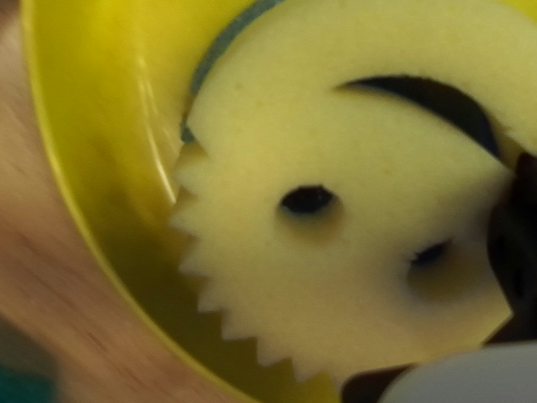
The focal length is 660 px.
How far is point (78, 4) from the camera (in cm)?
14.7
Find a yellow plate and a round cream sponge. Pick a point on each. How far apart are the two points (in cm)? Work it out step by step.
Yellow plate: pixel (119, 217), depth ~ 16.9 cm
Round cream sponge: pixel (365, 131), depth ~ 14.0 cm
Gap in the image plane ~ 6.3 cm
Depth gap = 16.9 - 14.0 = 2.9 cm
Total distance = sqrt(gap in the image plane**2 + depth gap**2) = sqrt(6.3**2 + 2.9**2) = 6.9 cm
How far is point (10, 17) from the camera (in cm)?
15.9
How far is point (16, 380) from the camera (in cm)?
19.5
